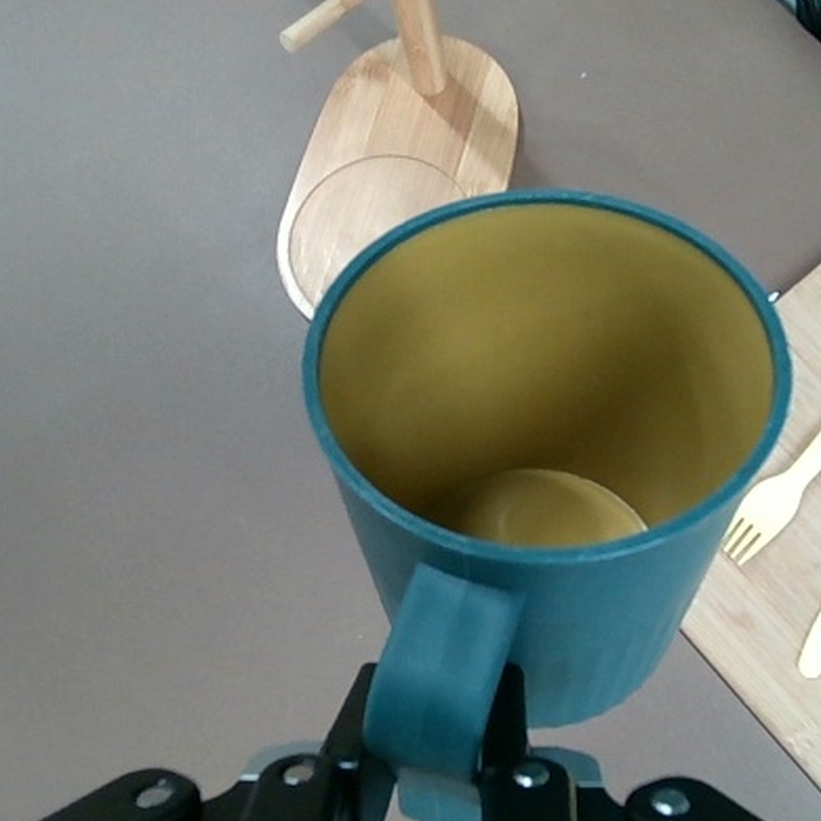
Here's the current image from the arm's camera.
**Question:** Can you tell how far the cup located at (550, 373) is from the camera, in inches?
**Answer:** 8.1 in.

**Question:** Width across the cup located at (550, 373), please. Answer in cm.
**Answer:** 7.4 cm.

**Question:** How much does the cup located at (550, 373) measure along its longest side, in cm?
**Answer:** 11.5 cm.

